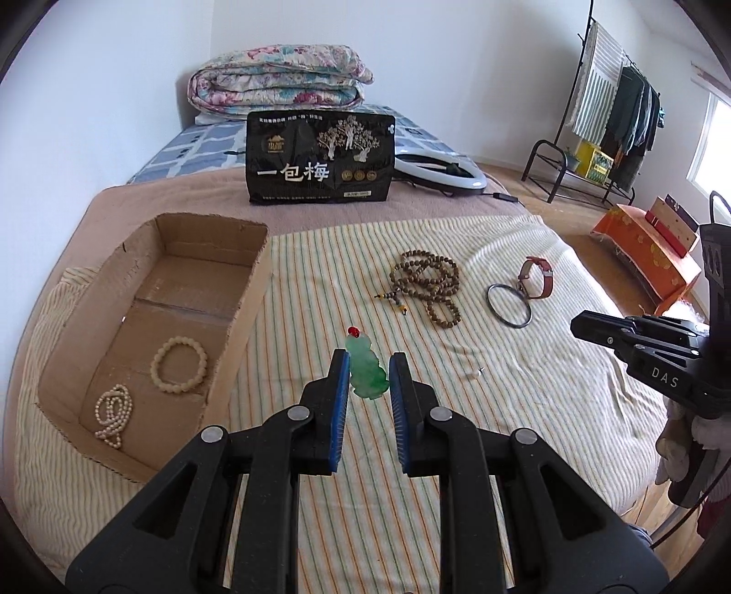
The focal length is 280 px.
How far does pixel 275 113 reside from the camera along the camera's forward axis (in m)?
0.34

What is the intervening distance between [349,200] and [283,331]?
270 millimetres

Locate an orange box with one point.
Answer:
(649, 247)

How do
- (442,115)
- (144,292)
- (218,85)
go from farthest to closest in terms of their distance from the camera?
(442,115), (218,85), (144,292)

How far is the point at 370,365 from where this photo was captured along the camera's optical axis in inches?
4.97

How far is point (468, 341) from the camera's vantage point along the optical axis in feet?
0.92

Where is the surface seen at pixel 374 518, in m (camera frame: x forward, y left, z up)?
(0.154, -0.006, -0.167)

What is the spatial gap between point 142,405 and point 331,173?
0.40 metres

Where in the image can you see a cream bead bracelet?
(179, 364)

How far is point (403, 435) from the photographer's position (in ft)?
0.24

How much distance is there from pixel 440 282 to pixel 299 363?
0.616 feet

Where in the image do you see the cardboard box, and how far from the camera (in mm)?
(256, 283), 236 mm

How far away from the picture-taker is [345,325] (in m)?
0.27

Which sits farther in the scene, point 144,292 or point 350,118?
point 350,118

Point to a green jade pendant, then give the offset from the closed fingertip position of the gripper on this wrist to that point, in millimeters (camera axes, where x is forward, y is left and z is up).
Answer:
(368, 375), offset (-15, -1, -2)

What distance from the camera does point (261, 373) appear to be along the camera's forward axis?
0.734 ft

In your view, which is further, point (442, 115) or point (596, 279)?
point (442, 115)

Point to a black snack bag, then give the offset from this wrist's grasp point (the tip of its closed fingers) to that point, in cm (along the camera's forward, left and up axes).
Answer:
(320,158), offset (26.8, 7.1, 23.5)

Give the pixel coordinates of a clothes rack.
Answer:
(608, 114)

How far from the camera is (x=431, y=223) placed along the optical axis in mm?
426

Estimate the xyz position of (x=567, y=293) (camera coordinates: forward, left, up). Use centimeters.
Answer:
(36.5, -31.7, -0.8)

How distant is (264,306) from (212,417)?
14.1 centimetres

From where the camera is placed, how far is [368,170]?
421 millimetres
